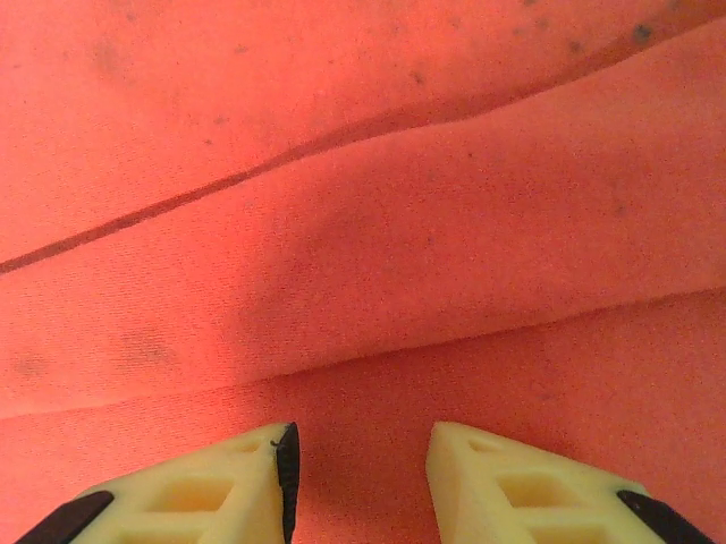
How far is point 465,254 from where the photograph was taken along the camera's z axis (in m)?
0.093

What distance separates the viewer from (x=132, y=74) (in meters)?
0.115

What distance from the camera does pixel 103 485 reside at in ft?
0.219

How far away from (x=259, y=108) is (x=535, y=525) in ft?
0.325

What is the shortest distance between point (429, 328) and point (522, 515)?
4.2cm

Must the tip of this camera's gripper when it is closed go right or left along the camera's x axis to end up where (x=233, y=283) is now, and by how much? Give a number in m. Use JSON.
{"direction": "left", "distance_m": 0.031}

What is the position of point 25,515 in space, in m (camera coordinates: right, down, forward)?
(-0.090, 0.064, 0.118)

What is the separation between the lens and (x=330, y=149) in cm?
10.1

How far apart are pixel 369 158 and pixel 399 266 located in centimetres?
2.5

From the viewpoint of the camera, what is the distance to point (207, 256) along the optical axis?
0.351 ft

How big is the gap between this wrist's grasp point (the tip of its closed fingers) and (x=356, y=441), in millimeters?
5

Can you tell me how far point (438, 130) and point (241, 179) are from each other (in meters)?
0.047

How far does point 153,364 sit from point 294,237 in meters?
0.047

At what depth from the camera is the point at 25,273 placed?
12.0 centimetres

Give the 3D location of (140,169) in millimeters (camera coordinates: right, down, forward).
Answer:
(-57, -27, 113)

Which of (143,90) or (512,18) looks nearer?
(512,18)

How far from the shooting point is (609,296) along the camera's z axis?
87 mm

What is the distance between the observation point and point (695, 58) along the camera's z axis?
0.277ft

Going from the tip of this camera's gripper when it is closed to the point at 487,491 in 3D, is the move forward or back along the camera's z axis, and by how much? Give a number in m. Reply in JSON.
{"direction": "back", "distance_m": 0.029}

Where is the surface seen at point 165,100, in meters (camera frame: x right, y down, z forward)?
(-0.050, -0.045, 0.112)

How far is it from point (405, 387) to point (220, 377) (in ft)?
0.144

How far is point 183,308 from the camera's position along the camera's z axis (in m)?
0.108

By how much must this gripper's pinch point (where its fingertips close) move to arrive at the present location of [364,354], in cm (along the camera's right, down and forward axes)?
(0.0, -1.8, 0.4)
